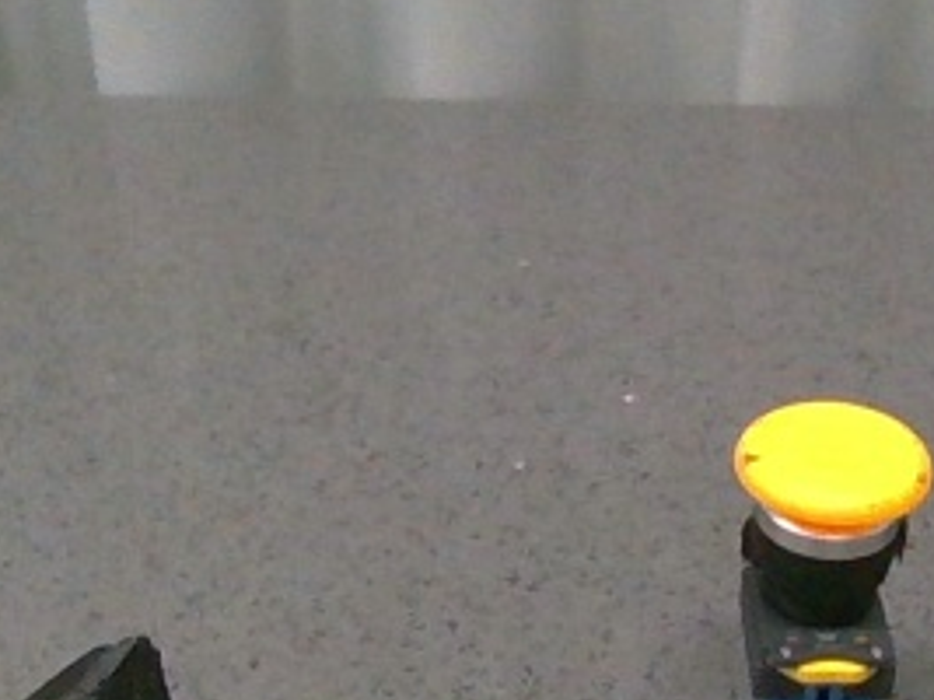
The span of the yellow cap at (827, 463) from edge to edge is 39 mm.
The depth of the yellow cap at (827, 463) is 276 mm.
